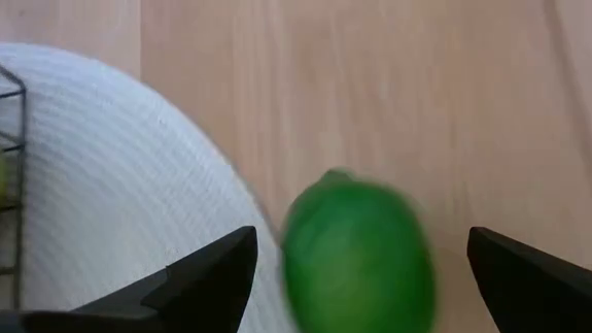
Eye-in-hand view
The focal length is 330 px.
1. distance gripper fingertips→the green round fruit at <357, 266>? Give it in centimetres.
1.4
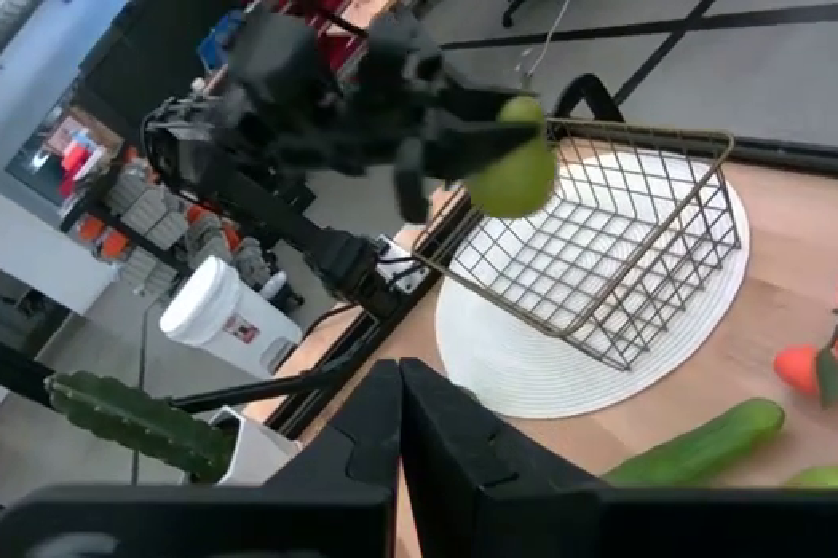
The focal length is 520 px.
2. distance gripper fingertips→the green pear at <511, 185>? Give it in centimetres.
34.1
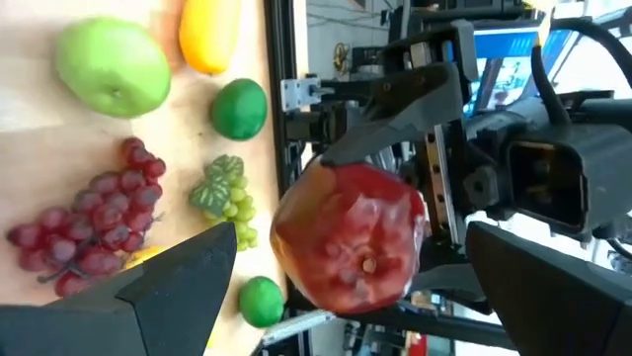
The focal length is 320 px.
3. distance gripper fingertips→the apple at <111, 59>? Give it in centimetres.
21.1
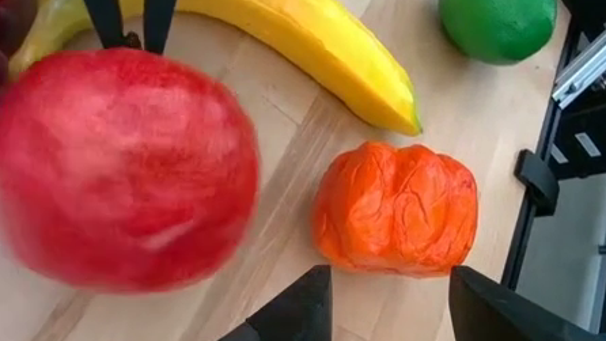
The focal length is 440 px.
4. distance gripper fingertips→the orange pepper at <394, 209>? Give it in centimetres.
7.1
